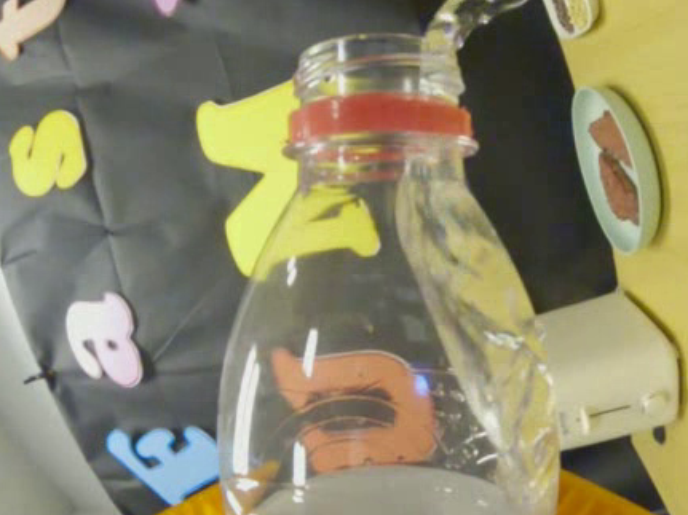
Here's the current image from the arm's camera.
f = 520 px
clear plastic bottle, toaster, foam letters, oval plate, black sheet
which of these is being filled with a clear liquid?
bottle
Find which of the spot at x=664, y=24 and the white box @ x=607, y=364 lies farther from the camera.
The white box @ x=607, y=364.
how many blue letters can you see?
just one
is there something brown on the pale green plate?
yes, there are brown pieces sitting on the plate.
